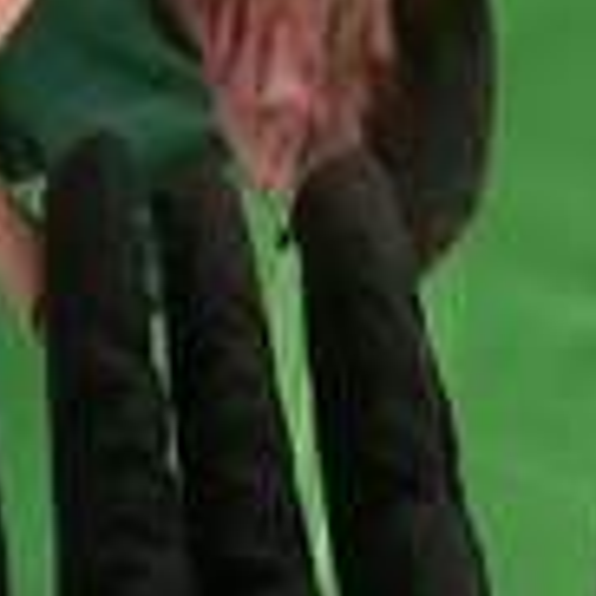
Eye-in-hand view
Let me know the depth of pixel (x=553, y=278). Give it in metres. Round it. 1.5
I'd like to know the distance between pixel (x=527, y=49) and pixel (x=501, y=487). Give it in metres. Round it. 0.5
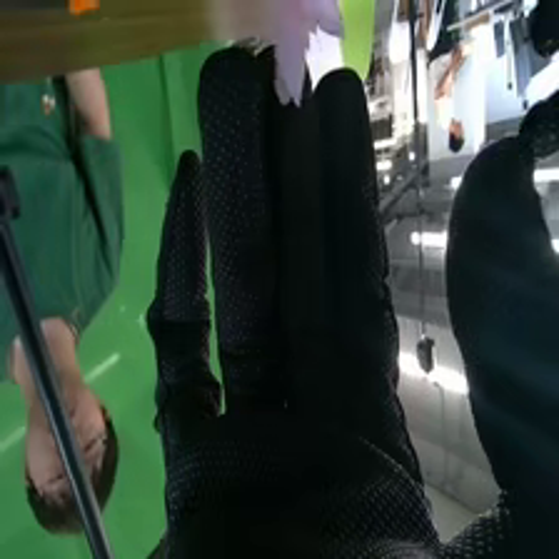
Let me know the depth of pixel (x=123, y=398). Give it in metres. Round it. 1.2
I'd like to know the distance between pixel (x=145, y=505) and pixel (x=123, y=398). Give it in metres. Round it. 0.3
